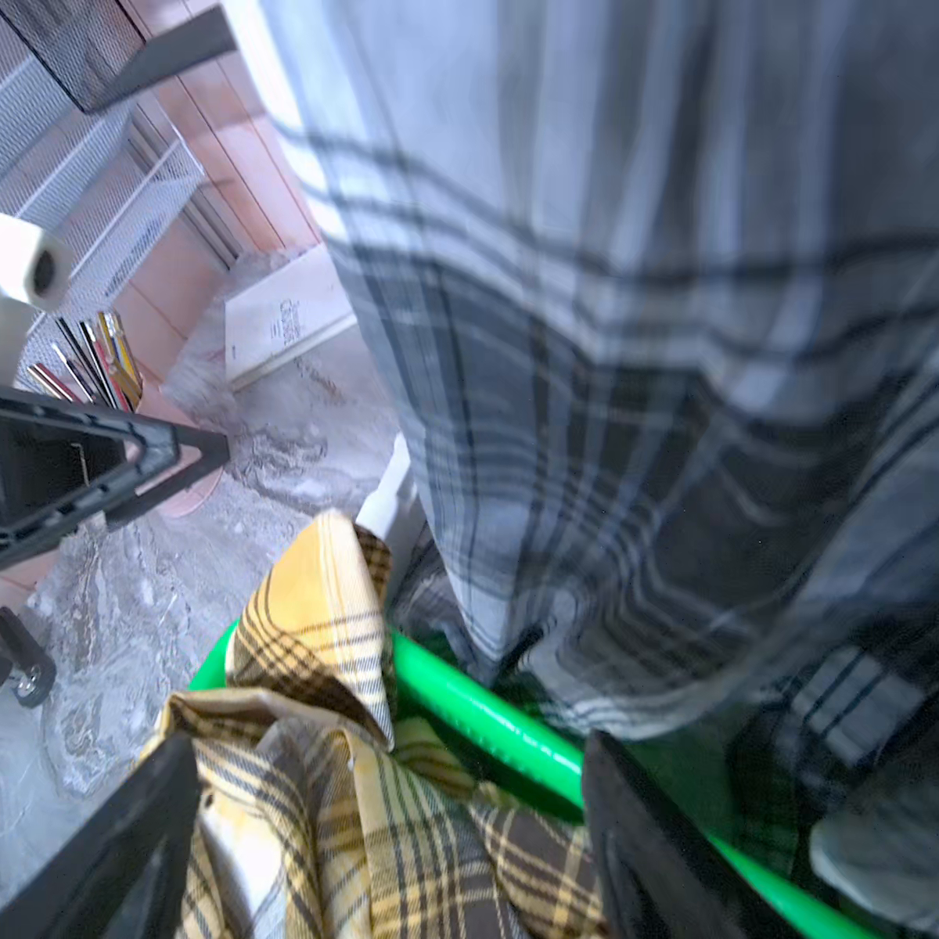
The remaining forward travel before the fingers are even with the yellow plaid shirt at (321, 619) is 147 mm.
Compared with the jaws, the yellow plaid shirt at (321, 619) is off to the left.
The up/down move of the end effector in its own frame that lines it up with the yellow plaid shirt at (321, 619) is 101 mm down.
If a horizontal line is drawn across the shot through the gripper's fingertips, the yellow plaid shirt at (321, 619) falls above it.
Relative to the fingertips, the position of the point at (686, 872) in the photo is lower.
